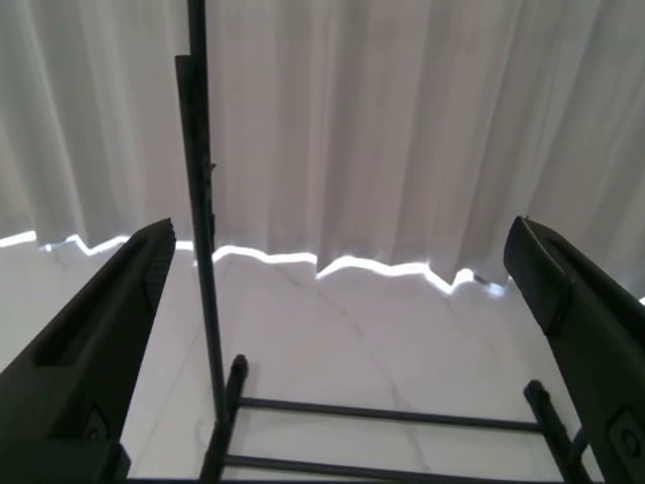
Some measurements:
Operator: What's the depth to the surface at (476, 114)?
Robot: 1159 millimeters
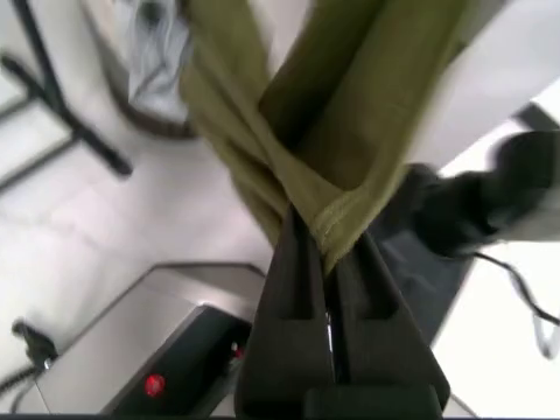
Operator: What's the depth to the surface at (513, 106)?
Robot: 576 millimeters
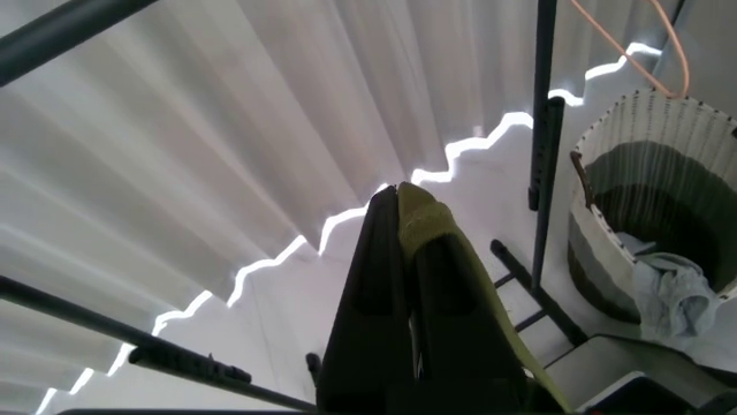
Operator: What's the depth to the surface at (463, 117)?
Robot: 1400 millimeters
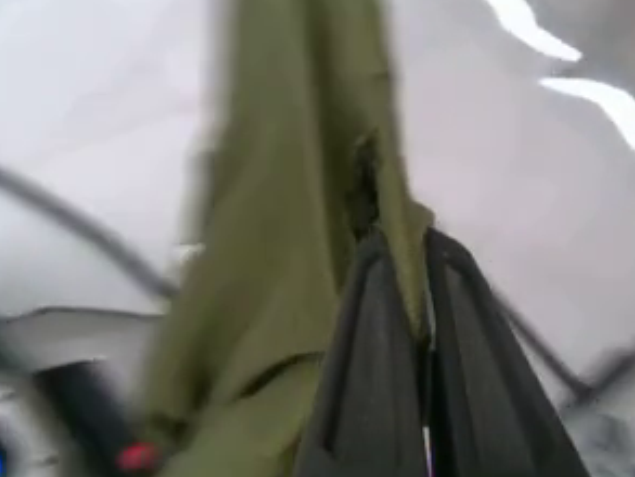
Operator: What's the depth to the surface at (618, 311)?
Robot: 1243 millimeters
